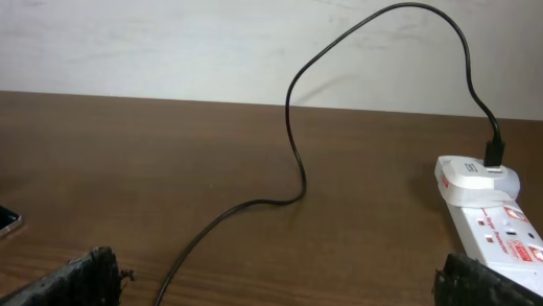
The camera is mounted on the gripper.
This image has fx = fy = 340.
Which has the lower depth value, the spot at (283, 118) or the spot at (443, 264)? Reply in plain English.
Closer: the spot at (443, 264)
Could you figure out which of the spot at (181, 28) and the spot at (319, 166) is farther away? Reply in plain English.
The spot at (181, 28) is deeper.
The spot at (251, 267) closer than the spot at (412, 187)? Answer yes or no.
yes
